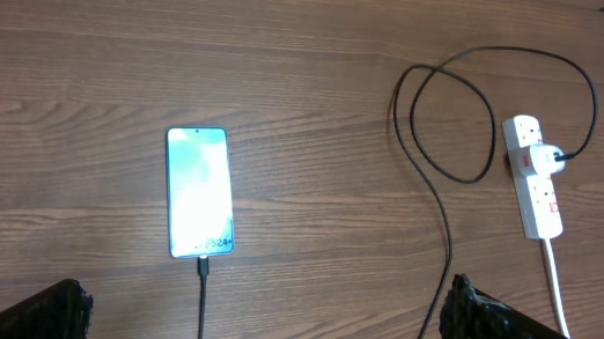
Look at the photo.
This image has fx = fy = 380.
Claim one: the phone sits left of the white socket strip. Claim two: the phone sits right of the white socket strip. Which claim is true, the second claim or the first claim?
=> The first claim
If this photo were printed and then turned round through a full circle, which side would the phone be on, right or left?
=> Left
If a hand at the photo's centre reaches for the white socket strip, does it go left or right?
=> Right
